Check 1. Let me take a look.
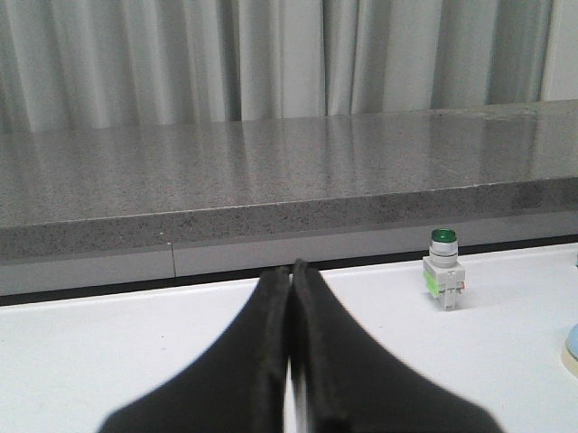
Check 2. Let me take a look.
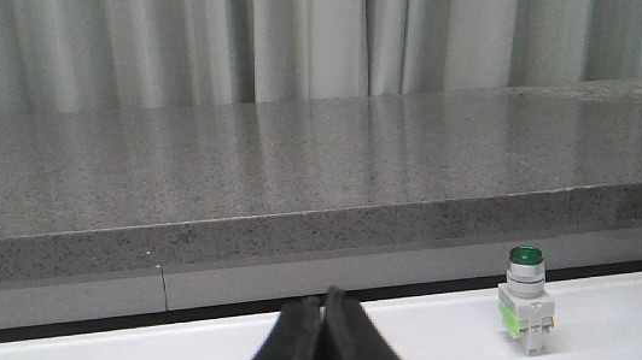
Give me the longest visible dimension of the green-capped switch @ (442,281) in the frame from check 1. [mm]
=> 85 mm
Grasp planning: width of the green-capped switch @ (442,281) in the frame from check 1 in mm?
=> 39 mm
